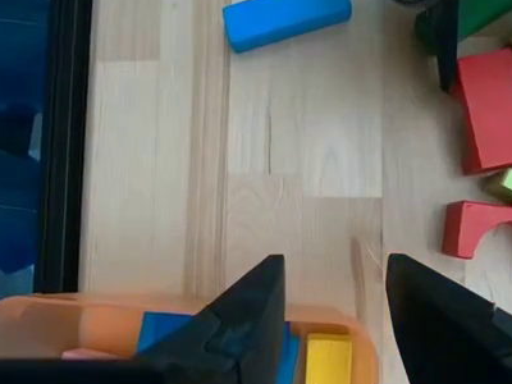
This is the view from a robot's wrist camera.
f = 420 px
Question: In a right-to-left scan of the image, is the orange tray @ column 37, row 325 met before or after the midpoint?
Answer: After.

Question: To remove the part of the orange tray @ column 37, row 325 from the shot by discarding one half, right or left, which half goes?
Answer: Left.

